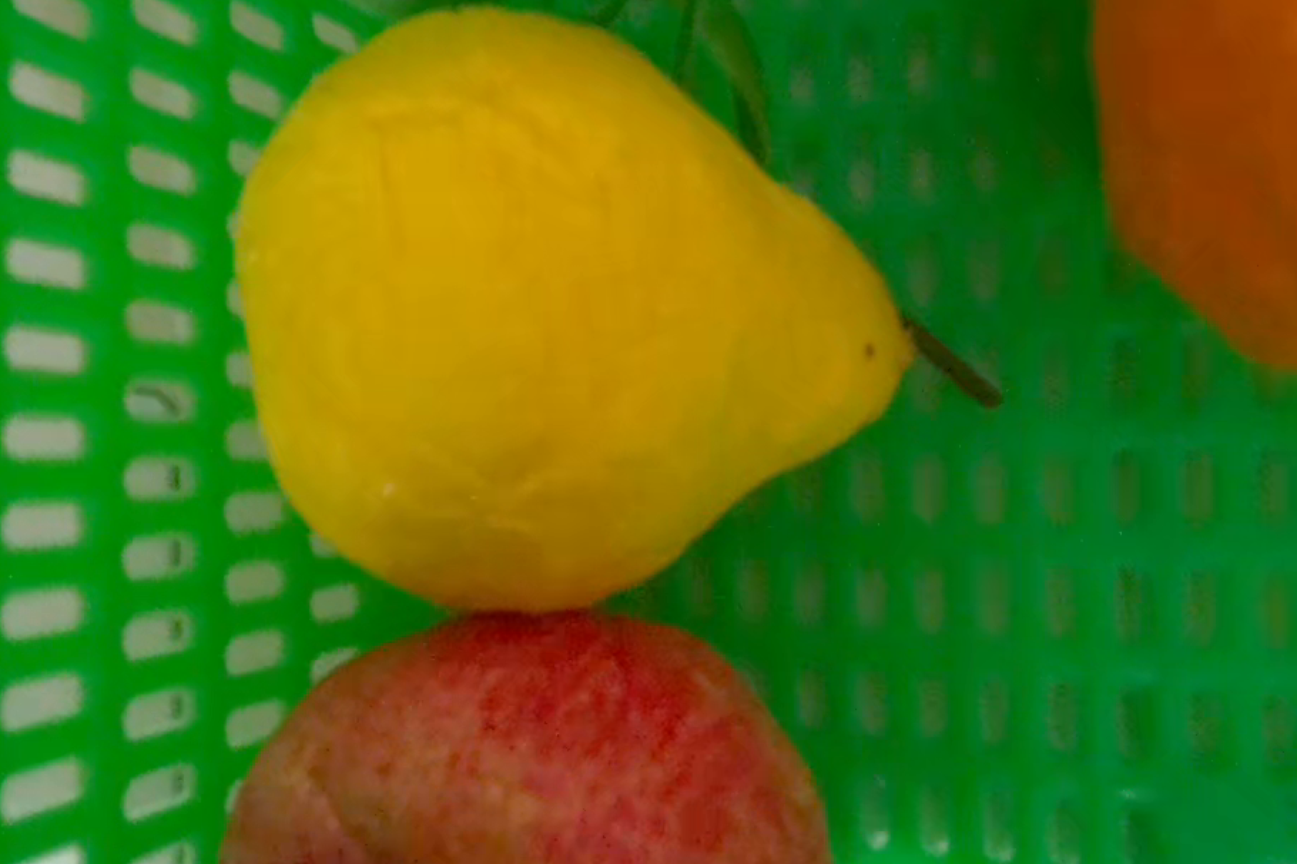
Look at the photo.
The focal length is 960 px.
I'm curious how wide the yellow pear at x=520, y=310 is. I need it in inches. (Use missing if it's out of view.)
roughly 1.9 inches
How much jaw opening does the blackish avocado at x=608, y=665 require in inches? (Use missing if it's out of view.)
missing
